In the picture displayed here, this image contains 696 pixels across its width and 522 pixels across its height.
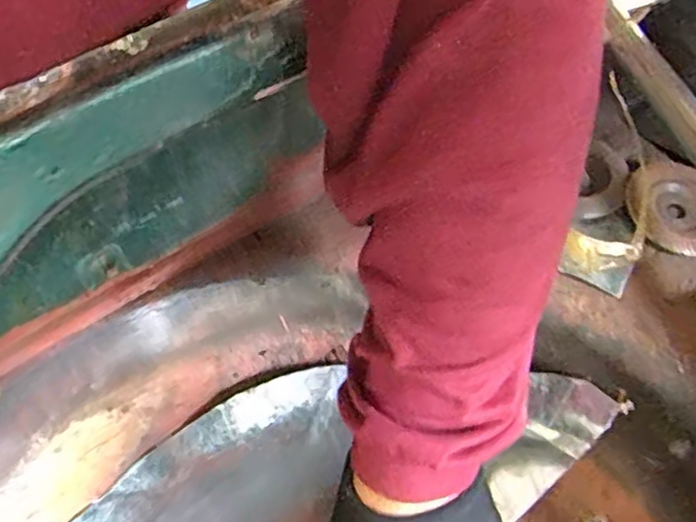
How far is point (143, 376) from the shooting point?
559 mm

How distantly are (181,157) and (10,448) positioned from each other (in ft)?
0.919

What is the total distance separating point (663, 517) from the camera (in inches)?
18.91

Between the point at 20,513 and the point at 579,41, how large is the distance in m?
0.522

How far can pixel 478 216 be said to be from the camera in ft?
0.842

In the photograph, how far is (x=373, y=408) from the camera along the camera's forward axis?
0.323m

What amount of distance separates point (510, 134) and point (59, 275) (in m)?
0.279

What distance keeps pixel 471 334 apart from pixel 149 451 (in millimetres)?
367

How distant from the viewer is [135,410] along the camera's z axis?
0.558 m

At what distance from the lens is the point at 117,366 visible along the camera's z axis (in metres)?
0.527

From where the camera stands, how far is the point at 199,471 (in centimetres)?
53.7

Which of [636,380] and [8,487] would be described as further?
[8,487]

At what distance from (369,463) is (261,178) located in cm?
21.5

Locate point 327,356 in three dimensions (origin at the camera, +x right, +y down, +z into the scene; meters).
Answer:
(-0.018, 0.086, 0.584)

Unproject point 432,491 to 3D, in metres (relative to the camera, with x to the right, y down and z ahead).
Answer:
(0.044, 0.121, 0.340)

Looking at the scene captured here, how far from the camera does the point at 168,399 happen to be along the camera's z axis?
22.29 inches

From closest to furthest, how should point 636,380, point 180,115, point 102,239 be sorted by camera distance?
point 180,115 < point 102,239 < point 636,380

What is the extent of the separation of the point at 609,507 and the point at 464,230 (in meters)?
0.362

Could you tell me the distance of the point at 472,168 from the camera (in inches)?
9.75

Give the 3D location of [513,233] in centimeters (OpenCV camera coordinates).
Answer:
(6.7, -1.1, 26.3)

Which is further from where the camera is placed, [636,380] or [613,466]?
[613,466]

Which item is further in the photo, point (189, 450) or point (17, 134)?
point (189, 450)

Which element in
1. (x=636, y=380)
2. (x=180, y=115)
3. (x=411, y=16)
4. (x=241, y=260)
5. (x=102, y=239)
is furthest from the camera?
(x=241, y=260)
